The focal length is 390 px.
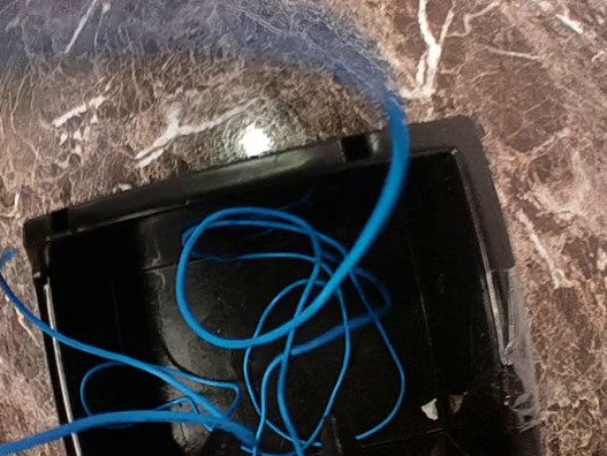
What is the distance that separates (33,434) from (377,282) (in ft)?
0.683

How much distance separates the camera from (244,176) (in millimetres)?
100

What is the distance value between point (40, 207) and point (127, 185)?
6.1 centimetres

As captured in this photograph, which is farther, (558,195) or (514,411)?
(558,195)

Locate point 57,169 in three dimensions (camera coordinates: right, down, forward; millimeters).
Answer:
(-141, -35, 195)

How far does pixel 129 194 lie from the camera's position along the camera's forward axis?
102 mm

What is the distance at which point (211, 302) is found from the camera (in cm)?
17.2

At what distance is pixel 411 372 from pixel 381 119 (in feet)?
0.386

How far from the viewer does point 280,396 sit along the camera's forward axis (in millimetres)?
163

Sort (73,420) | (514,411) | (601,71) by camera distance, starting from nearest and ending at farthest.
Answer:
(514,411), (73,420), (601,71)

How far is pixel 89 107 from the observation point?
0.659 ft

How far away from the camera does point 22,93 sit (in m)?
0.210

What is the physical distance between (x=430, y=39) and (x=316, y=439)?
0.680ft

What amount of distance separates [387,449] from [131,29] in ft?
0.885

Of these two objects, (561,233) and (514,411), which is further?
(561,233)

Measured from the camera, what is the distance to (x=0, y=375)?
175 millimetres

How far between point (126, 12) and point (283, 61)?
11.9 cm

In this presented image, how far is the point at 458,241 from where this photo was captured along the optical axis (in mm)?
106

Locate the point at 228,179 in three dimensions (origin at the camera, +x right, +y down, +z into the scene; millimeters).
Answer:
(-19, -13, 101)

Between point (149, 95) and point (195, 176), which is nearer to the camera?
point (195, 176)

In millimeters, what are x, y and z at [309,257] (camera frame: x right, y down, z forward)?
(3, 13, 172)

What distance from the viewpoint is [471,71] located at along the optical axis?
185 mm

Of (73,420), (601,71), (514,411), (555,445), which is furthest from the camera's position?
(601,71)
